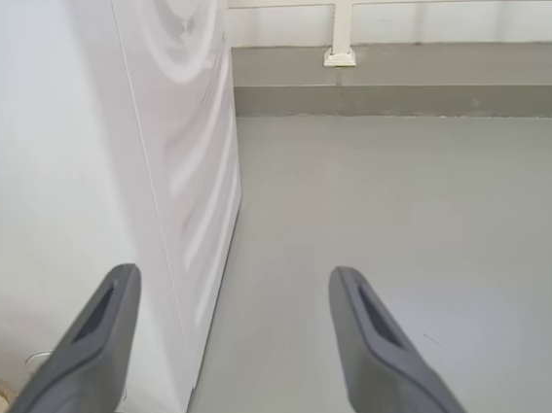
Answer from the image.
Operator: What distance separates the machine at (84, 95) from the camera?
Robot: Roughly 259 millimeters
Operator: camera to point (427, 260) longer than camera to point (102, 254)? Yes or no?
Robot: Yes
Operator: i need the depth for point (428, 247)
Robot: Roughly 726 millimeters
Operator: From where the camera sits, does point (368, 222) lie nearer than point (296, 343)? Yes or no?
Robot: No
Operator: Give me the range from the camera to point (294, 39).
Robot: Roughly 1116 millimeters
